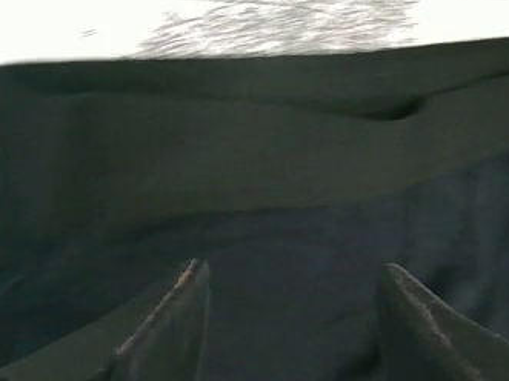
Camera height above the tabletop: 6.4 inches.
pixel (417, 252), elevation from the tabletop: 0.0 inches.
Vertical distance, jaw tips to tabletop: 2.5 inches.
